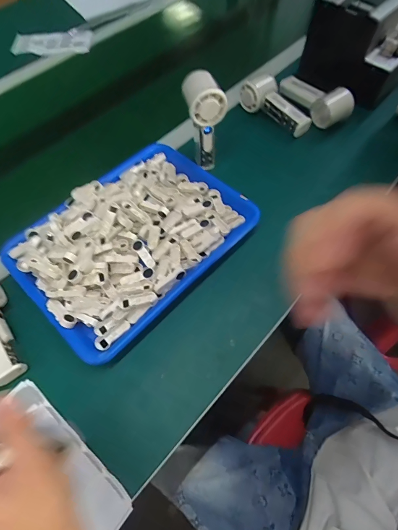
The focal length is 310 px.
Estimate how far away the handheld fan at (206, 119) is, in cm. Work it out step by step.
Endpoints: (193, 70), (214, 167)
Real size ≈ 16.4 cm
Size in pixels = √((214 - 193)² + (167 - 70)²) = 99 px
Distance = focal length · real size / size in pixels = 310 · 16.4 / 99 = 51.4 cm
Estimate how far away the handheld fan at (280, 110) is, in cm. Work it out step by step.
Endpoints: (248, 80), (298, 137)
Real size ≈ 15.1 cm
Size in pixels = √((298 - 248)² + (137 - 80)²) = 76 px
Distance = focal length · real size / size in pixels = 310 · 15.1 / 76 = 61.6 cm
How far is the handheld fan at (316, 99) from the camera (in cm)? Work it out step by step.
Endpoints: (279, 90), (354, 107)
Real size ≈ 15.9 cm
Size in pixels = √((354 - 279)² + (107 - 90)²) = 77 px
Distance = focal length · real size / size in pixels = 310 · 15.9 / 77 = 64.0 cm
